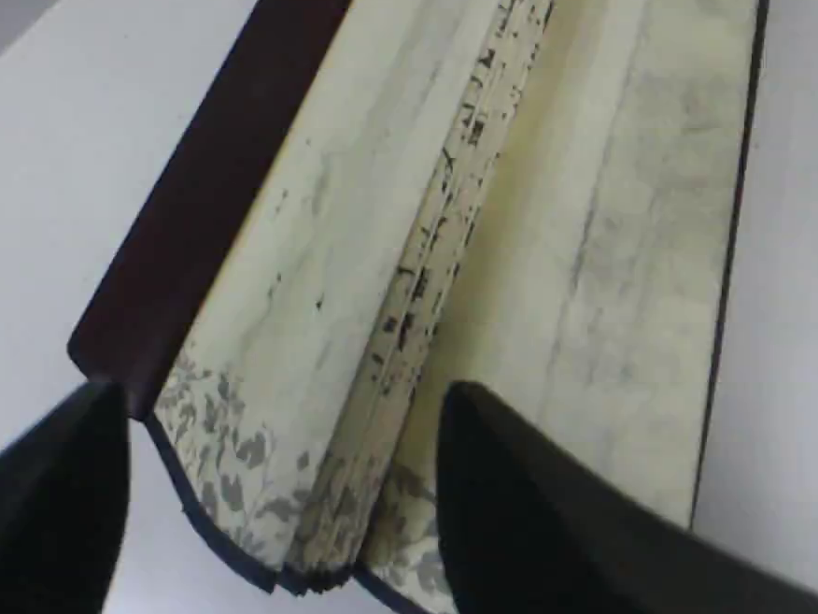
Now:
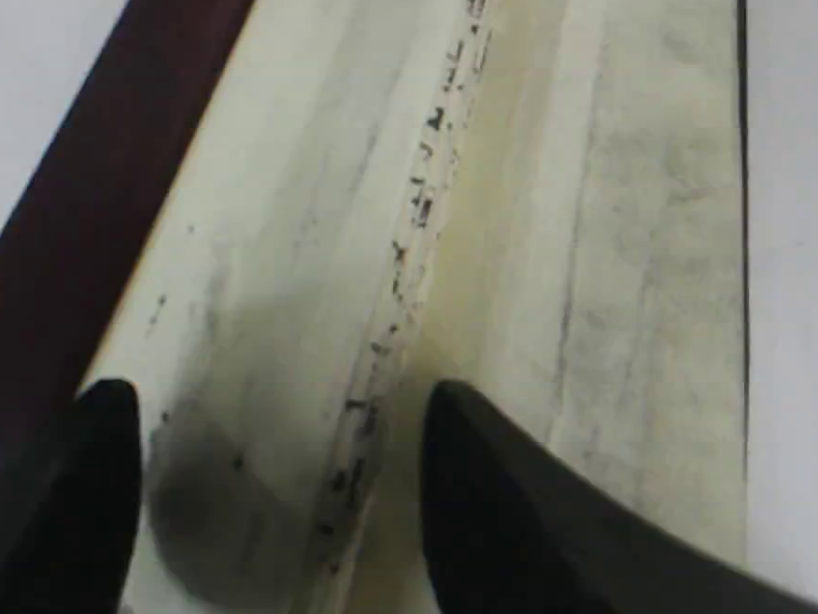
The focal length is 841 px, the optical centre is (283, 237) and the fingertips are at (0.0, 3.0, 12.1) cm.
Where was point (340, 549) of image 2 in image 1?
[390, 378]
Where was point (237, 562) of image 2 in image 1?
[312, 371]
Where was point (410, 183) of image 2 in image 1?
[460, 107]
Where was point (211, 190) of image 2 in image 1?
[324, 112]
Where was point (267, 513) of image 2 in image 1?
[335, 341]
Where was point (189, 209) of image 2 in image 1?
[308, 127]
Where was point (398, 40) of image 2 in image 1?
out of view
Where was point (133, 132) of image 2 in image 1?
[268, 69]
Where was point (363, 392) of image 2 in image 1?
[413, 263]
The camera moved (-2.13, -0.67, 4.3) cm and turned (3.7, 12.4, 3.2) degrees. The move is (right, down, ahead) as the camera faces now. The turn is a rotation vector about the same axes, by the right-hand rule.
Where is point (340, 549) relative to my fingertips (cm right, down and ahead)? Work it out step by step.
Match in image 1: (390, 378)
Lens distortion: small
With the camera's turn undone = (390, 378) rotated by (-3.7, -12.4, -3.2) degrees = (217, 433)
Disparity in x = 217 − 340 = -123 px
Pixels from centre = 217 − 283 = -66 px
Depth = (focal length × move right − pixels from centre × move ahead) / disparity = (841 × (-2.13) − (-66) × 4.3) / (-123) = (-1791.33 − (-283.8)) / (-123) = -1507.53 / (-123) = 12.3 cm
Right of the camera = (x − centre x) × depth / focal length = (340 − 283) × 12.3 / 841 = 0.8 cm
Down from the camera = (y − centre y) × depth / focal length = (549 − 237) × 12.3 / 841 = 4.6 cm
From the fingertips = (right, down, depth) − fingertips = (0.8, 4.6, 12.3) − (0.0, 3.0, 12.1) = (0.8, 1.6, 0.2) cm
Between the fingers? maybe
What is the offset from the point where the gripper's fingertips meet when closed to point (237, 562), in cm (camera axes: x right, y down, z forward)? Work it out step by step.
Match in image 1: (312, 371)
Lens distortion: small
With the camera's turn undone = (312, 371) rotated by (-3.7, -12.4, -3.2) degrees = (137, 433)
Disparity in y = 433 − 562 = -129 px
Pixels from centre = 433 − 237 = 196 px
Depth = (focal length × move down − pixels from centre × move ahead) / disparity = (841 × (-0.67) − 196 × 4.3) / (-129) = (-563.47 − 842.8) / (-129) = -1406.27 / (-129) = 10.9 cm
Right of the camera = (x − centre x) × depth / focal length = (237 − 283) × 10.9 / 841 = -0.6 cm
Down from the camera = (y − centre y) × depth / focal length = (562 − 237) × 10.9 / 841 = 4.2 cm
From the fingertips = (right, down, depth) − fingertips = (-0.6, 4.2, 10.9) − (0.0, 3.0, 12.1) = (-0.6, 1.2, -1.2) cm
Between the fingers? yes
